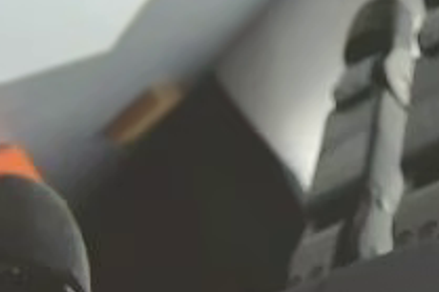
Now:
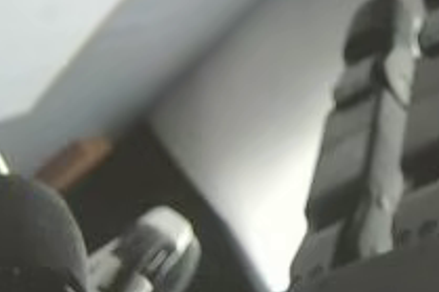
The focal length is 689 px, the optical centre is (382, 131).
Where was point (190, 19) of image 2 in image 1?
out of view
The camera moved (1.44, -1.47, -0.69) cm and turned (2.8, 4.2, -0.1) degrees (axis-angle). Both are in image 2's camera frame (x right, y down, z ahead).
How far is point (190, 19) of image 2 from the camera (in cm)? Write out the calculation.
Same point in image 1: out of view, so can't triangulate
Estimated depth ≈ 43.4 cm
